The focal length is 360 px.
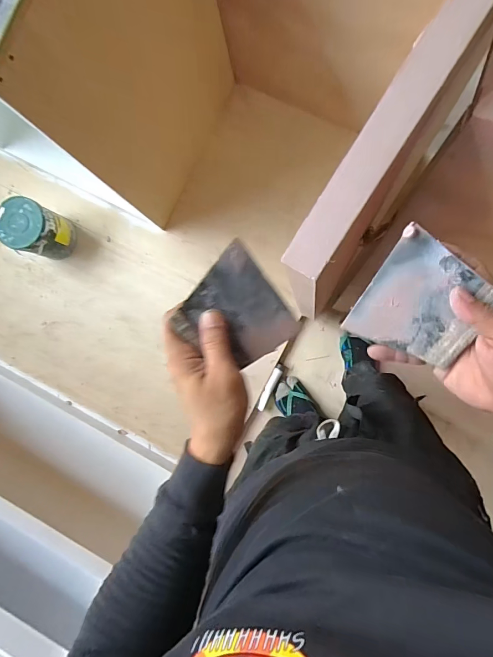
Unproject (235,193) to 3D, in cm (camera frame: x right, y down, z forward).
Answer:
(-3.6, -43.3, 116.7)

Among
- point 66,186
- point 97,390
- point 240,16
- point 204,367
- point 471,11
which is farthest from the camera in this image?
point 97,390

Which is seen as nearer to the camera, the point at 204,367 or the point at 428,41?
the point at 204,367

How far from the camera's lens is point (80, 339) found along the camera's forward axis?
60.47 inches

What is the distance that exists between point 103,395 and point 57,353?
29.8cm

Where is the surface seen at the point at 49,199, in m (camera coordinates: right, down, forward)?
(-0.723, -0.475, 1.340)

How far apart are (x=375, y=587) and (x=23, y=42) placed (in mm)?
825

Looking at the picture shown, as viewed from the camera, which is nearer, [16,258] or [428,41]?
[428,41]

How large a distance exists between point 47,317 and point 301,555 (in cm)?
140.5

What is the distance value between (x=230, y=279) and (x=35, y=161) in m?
1.252

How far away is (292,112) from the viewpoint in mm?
1144

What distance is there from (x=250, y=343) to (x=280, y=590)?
19.9 cm

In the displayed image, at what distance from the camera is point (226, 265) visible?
334 mm

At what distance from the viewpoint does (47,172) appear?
1258 mm

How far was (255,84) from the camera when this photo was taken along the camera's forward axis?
1123mm

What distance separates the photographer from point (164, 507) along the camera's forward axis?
1.101 feet

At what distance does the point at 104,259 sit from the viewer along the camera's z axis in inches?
53.45

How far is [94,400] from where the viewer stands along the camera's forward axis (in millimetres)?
1697

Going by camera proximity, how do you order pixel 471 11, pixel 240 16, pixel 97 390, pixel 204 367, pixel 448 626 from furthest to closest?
pixel 97 390 > pixel 240 16 > pixel 471 11 > pixel 204 367 > pixel 448 626

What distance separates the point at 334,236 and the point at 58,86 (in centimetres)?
62.7

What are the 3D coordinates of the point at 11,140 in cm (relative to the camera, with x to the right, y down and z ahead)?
(-75.4, -60.4, 117.2)

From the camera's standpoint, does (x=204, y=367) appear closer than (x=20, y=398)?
Yes

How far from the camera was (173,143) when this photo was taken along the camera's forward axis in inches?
40.41
